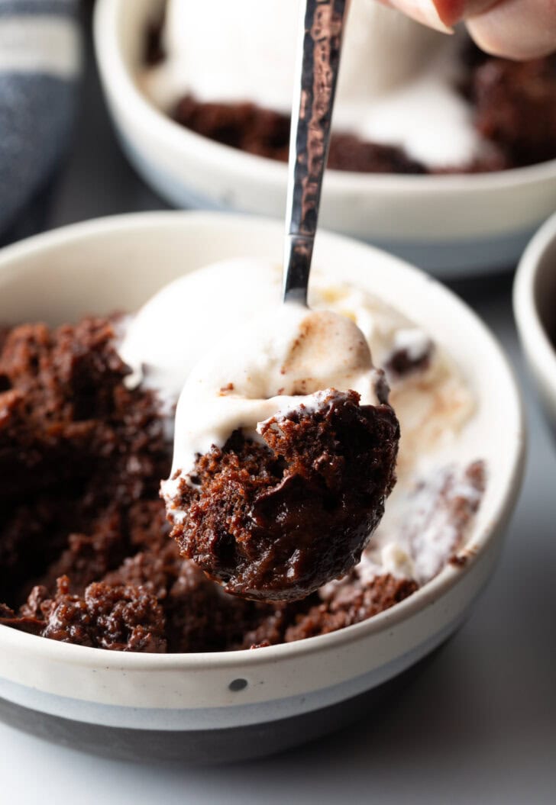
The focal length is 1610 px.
Determine whether the crumb of chocolate cake seen at column 289, row 498 is wider than 20 mm. (yes/no)
Answer:
Yes.
